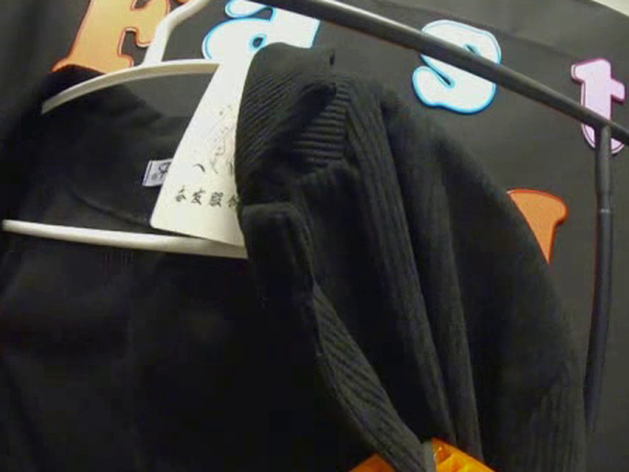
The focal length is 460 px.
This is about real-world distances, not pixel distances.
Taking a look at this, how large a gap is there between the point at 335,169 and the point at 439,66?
861 millimetres

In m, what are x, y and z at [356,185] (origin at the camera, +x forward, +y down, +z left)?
(0.144, -0.019, -0.013)

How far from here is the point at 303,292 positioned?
0.13m

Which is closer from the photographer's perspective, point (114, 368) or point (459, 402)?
point (459, 402)

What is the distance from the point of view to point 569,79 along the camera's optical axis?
913mm

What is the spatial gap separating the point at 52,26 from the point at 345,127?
1.01 meters

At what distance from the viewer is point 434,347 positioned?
134mm

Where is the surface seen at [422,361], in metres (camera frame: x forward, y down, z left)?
(0.130, 0.044, -0.032)

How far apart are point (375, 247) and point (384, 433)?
2.51 inches

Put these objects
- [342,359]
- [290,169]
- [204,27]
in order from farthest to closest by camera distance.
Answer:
[204,27] → [290,169] → [342,359]

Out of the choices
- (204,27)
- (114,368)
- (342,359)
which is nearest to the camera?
(342,359)

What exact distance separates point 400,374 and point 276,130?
100 millimetres

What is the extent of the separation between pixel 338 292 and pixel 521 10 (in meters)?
1.15

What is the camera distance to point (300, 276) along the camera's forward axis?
0.433ft

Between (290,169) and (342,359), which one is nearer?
(342,359)

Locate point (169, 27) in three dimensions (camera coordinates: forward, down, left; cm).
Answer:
(23.5, -13.8, 9.3)

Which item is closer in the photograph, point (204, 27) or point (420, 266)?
point (420, 266)

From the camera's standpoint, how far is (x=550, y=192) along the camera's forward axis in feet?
2.87

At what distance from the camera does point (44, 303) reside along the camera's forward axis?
222 mm

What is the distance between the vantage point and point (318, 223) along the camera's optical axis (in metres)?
0.15

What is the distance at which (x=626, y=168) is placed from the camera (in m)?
0.91

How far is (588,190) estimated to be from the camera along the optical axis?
88.8 centimetres

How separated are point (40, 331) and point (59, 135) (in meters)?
0.13
